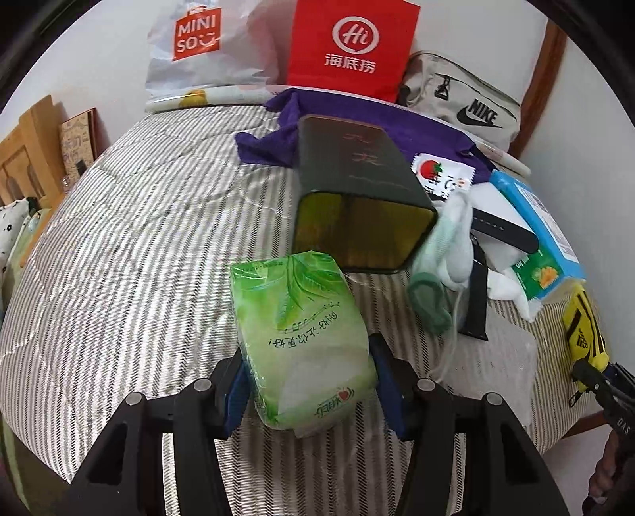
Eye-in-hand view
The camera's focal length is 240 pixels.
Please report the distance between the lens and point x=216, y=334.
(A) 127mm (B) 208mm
A
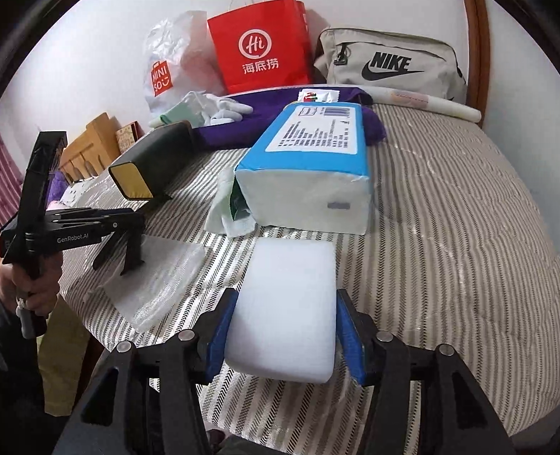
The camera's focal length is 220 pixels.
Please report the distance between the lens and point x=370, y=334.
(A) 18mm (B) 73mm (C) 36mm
B
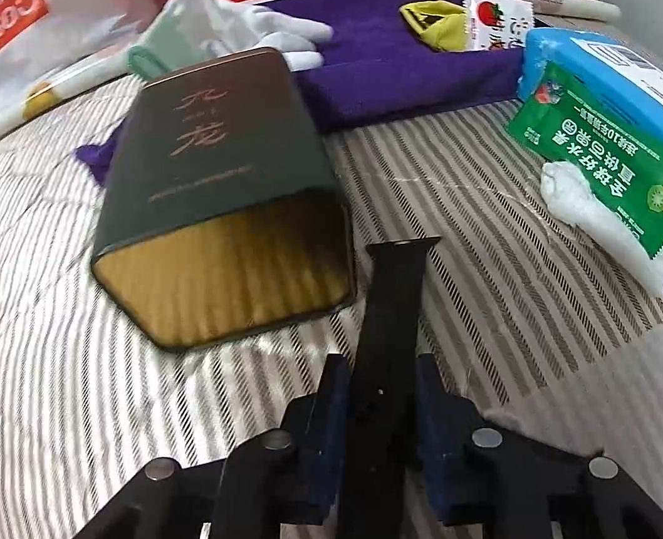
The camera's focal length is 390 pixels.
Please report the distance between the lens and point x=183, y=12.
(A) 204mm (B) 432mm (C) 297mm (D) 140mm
A
